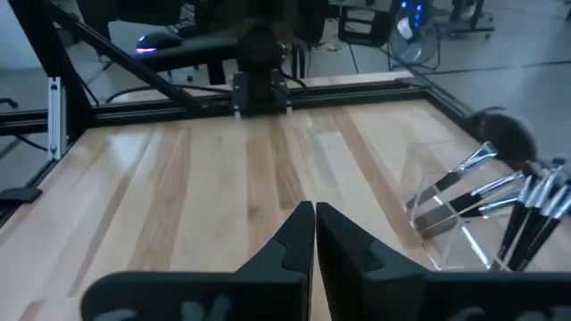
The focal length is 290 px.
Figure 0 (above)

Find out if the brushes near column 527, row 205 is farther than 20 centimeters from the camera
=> yes
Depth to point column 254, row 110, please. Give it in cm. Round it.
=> The depth is 59 centimeters.
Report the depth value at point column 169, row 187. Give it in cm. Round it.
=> 42 centimeters from the camera.
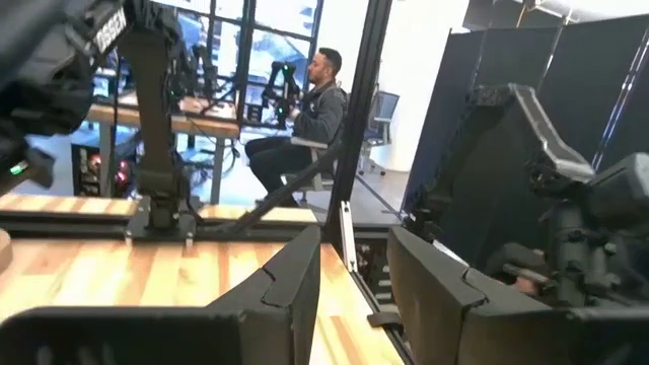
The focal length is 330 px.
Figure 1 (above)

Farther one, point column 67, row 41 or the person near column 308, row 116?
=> The person near column 308, row 116 is the more distant one.
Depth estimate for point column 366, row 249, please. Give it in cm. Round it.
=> Depth: 80 centimeters.
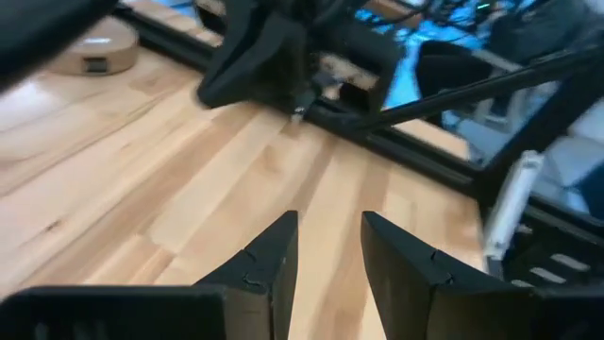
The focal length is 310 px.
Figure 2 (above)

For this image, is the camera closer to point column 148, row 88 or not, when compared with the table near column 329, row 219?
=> no
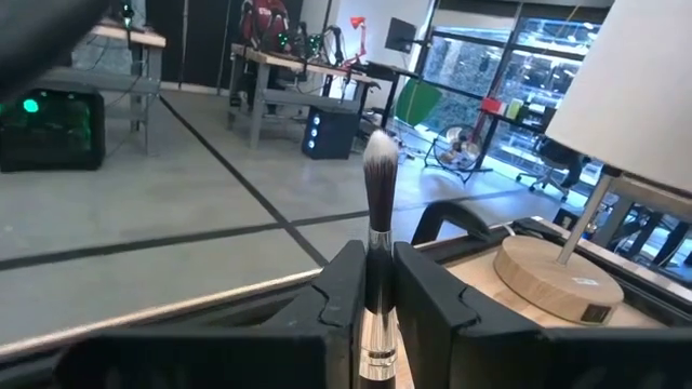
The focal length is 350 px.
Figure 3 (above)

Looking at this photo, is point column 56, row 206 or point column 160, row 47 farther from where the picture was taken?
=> The farther one is point column 160, row 47.
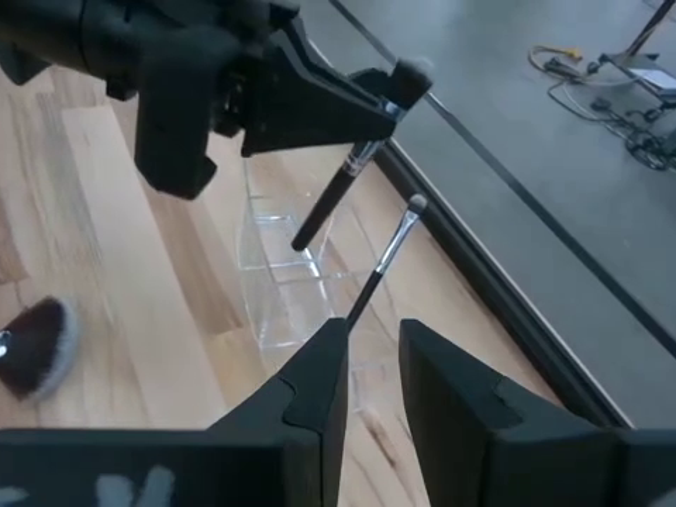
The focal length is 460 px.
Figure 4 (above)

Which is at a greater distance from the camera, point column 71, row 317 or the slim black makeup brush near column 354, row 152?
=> The more distant is point column 71, row 317.
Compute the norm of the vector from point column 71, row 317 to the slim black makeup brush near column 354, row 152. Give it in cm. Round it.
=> Somewhere around 21 centimeters.
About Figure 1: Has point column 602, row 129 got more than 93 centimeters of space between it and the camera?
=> yes
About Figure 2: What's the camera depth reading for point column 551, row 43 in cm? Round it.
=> 150 centimeters.
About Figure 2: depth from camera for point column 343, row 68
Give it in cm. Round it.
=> Looks like 21 centimeters.
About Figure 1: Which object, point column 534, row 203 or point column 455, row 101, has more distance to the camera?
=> Point column 455, row 101 is further.
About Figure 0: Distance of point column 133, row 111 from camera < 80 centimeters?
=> yes
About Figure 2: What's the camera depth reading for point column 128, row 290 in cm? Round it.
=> About 4 centimeters from the camera.
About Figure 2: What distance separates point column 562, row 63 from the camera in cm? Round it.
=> Around 34 centimeters.
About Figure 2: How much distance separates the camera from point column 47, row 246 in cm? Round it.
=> It's roughly 25 centimeters from the lens.
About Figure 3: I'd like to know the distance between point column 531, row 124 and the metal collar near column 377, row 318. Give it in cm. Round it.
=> It's about 405 centimeters.
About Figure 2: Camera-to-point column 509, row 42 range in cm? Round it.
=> That's 162 centimeters.
